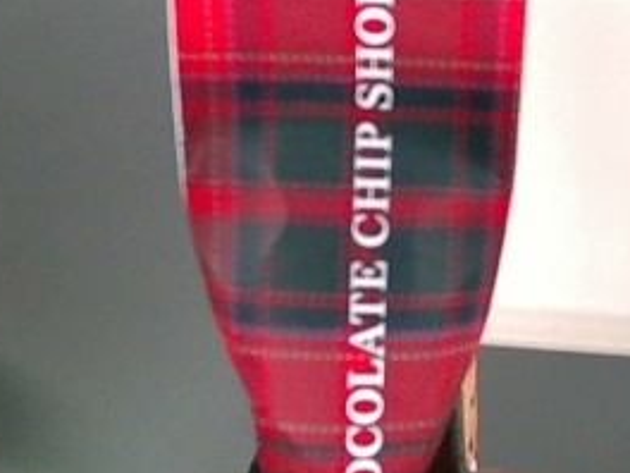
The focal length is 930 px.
**How much distance separates the camera from the spot at pixel (213, 192)?**
10.8 cm

**Can you tell how far the spot at pixel (578, 225) is from the camera?**
48.8 cm

**camera to the box near (351, 87) distance pls**
9.7 cm

**Any idea how far the box near (351, 87) is from the spot at pixel (213, 192)?**
2.1 cm

**The spot at pixel (182, 46) — depth?**
10.2 cm

**Identify the one closer to the camera: the spot at pixel (552, 156) or the spot at pixel (476, 103).**
The spot at pixel (476, 103)

**If you measured straight from the spot at pixel (476, 103) to the spot at pixel (270, 158) with a ruler, what would you get?**
2.4 cm

